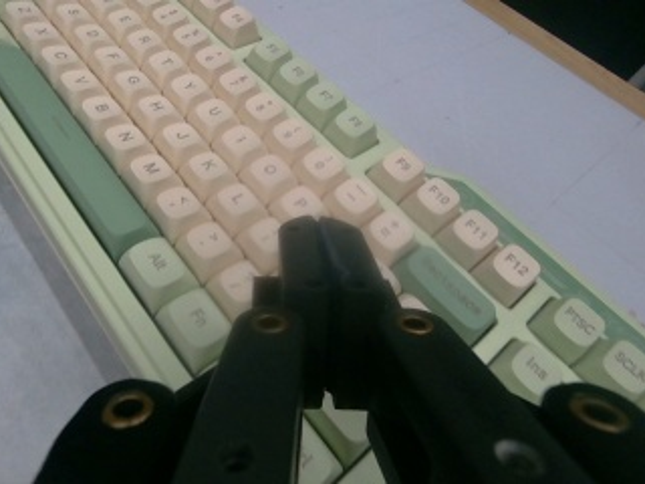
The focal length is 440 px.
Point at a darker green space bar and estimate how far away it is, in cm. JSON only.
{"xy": [117, 220], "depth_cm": 14.7}
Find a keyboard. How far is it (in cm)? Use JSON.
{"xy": [178, 138], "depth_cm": 17.2}
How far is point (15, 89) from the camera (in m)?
0.173
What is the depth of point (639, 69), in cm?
127.7
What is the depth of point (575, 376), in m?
0.143
